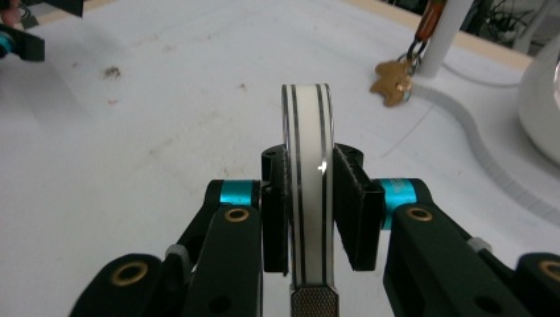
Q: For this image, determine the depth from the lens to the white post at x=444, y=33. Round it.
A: around 27 cm
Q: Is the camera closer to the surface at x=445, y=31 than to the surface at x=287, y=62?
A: yep
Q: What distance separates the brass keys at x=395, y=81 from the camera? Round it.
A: around 29 cm
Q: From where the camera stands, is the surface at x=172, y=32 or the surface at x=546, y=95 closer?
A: the surface at x=546, y=95
